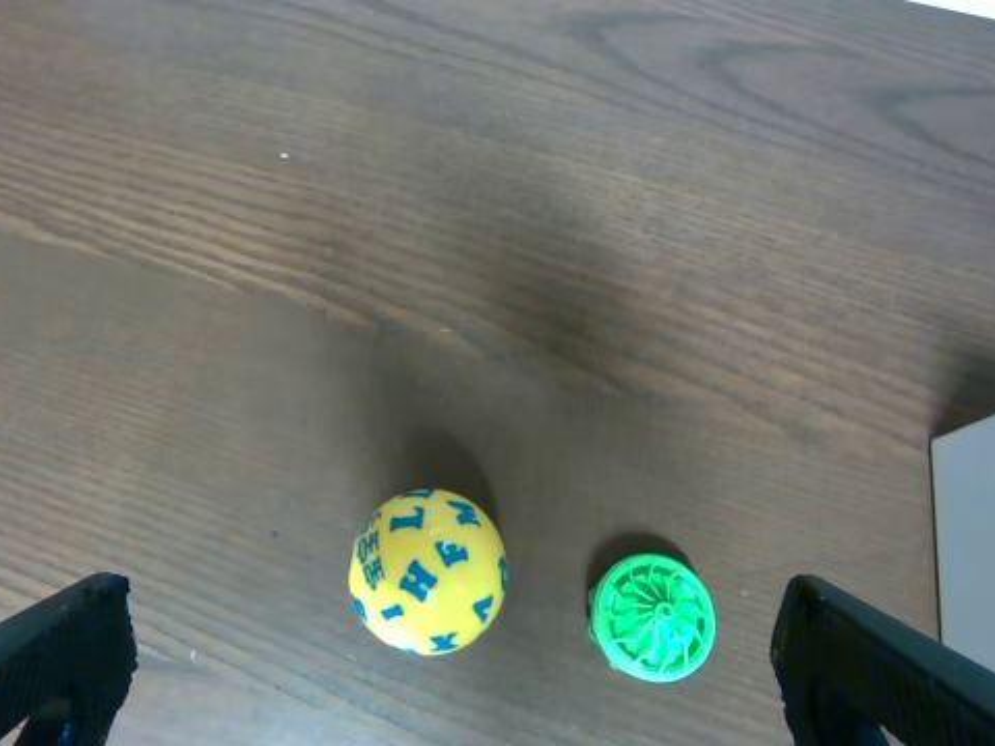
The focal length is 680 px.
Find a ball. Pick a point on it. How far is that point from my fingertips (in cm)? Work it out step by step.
Where the fingertips would meet: at (438, 612), depth ≈ 9.5 cm
Ball: at (428, 572), depth ≈ 25.1 cm
Forward = object depth - fingertip depth = 25.1 - 9.5 = 15.6 cm
Right of the fingertips ≈ -0.5 cm
Down from the fingertips ≈ 4.0 cm
Total distance = √(forward² + right² + down²) = √(15.6² + (-0.5)² + 4.0²) = 16.1 cm
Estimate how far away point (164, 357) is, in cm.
34.8
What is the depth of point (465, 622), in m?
0.256
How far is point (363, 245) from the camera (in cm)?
37.8
